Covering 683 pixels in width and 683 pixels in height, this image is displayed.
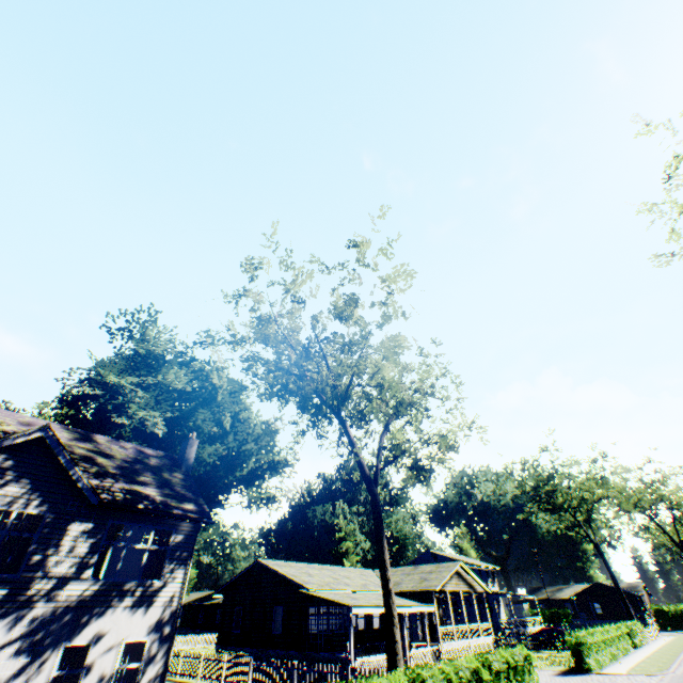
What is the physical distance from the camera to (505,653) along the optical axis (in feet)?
47.3

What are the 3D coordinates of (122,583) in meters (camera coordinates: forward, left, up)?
(13.62, 8.75, -9.64)

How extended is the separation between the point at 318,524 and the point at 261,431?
22.8m

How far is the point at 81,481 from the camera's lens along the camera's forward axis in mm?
13594

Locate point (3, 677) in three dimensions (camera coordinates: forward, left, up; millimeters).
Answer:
(10539, 10424, -10358)

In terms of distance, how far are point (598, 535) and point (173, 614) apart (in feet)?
188

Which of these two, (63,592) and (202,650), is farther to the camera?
(202,650)

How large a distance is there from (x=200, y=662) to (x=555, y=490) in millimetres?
47259

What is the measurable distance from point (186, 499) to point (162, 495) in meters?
1.24

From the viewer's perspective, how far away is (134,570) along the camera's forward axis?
1856cm

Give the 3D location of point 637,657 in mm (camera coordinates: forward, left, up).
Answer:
(25438, -22059, -23569)

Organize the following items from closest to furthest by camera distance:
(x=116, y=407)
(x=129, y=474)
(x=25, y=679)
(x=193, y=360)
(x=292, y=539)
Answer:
(x=25, y=679) → (x=129, y=474) → (x=116, y=407) → (x=193, y=360) → (x=292, y=539)

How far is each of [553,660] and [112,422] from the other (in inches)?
1779

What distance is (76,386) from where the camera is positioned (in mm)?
36188

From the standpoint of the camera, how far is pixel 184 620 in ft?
208

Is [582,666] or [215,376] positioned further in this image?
[215,376]

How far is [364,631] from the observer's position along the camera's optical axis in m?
27.6

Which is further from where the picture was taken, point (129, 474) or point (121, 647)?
point (129, 474)

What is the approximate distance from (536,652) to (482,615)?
66.5ft

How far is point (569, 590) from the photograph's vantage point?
70.3 metres

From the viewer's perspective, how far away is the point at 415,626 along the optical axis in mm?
30547

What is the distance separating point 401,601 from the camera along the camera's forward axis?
2656cm

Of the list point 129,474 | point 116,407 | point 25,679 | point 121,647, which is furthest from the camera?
point 116,407
